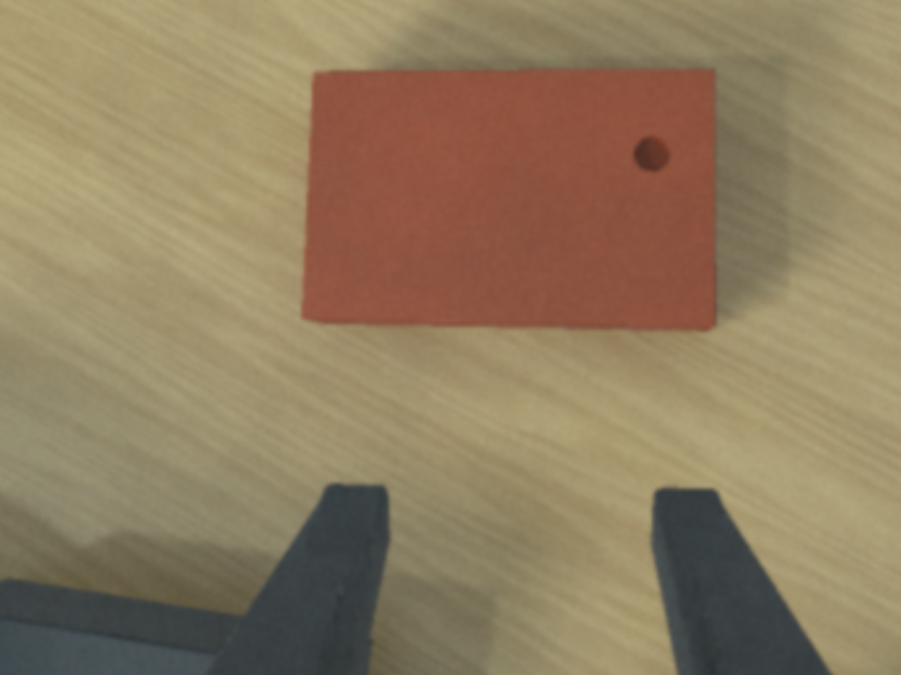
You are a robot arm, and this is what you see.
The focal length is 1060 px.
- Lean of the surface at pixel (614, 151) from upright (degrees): 90
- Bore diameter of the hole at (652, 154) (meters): 0.008
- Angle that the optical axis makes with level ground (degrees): 81
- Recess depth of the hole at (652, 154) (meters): 0.004
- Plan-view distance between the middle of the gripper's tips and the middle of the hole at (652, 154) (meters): 0.070
